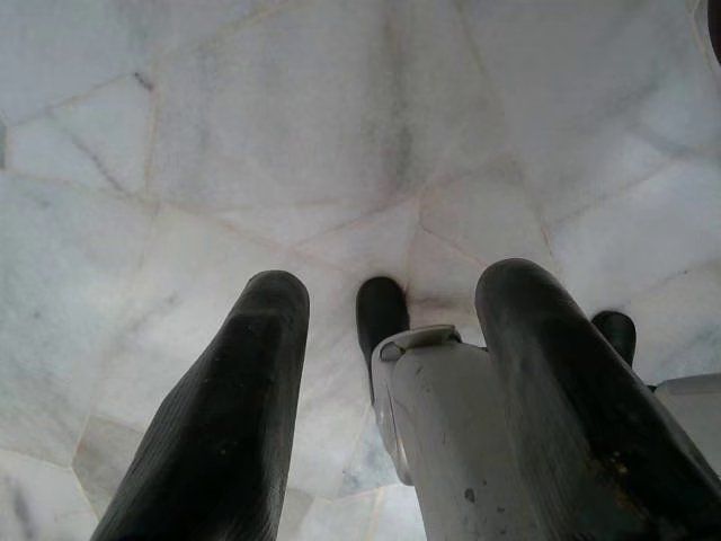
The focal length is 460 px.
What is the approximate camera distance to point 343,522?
25.47 inches

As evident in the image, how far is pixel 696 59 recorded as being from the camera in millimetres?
618

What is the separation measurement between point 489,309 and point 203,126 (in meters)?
0.607

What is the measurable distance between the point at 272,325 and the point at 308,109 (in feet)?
1.914

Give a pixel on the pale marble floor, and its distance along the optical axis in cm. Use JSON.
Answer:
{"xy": [282, 135], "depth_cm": 61.5}

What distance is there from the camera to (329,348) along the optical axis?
0.630 metres

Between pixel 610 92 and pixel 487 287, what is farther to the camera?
pixel 610 92

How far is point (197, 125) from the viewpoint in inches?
24.15

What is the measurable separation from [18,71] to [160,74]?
0.623 ft

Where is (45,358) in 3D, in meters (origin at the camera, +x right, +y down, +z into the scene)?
(-0.446, 0.125, 0.636)

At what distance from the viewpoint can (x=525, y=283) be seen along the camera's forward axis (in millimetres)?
90

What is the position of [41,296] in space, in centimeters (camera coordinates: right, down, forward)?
(-44.8, 3.8, 63.0)

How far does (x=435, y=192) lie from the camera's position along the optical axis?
62.1 centimetres

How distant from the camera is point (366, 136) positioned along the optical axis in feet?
2.020

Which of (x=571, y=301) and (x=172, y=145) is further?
(x=172, y=145)

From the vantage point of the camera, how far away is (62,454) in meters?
0.645

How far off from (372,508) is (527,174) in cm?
51.5
